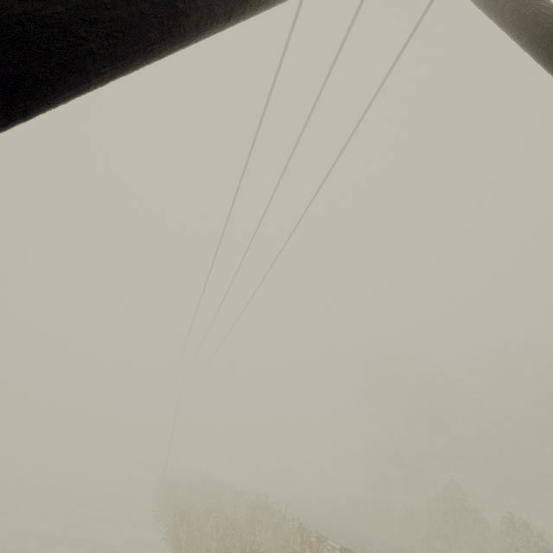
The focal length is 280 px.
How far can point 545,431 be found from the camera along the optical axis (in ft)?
95.2

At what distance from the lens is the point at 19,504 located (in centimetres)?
1930

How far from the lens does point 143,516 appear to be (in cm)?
1948

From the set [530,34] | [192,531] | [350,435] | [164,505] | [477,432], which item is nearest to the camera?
[530,34]

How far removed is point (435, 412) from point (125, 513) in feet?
97.3

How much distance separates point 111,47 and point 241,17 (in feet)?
2.24

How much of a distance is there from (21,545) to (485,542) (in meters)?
24.5

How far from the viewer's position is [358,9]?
20.5 feet

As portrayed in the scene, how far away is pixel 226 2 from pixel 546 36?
219 cm

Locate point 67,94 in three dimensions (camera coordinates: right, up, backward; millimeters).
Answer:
(-447, 390, -592)

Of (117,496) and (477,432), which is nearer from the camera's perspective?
(117,496)

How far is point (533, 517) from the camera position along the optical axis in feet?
91.8

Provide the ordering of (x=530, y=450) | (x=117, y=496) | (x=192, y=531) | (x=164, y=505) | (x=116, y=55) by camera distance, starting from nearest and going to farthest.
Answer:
(x=116, y=55), (x=192, y=531), (x=164, y=505), (x=117, y=496), (x=530, y=450)

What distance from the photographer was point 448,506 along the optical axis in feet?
59.4

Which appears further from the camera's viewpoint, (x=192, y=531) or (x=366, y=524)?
(x=366, y=524)

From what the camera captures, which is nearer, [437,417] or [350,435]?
[437,417]

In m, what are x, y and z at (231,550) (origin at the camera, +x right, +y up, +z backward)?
(-1.57, -9.51, -9.59)

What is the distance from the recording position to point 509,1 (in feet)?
7.03

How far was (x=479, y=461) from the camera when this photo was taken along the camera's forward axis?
92.6 feet
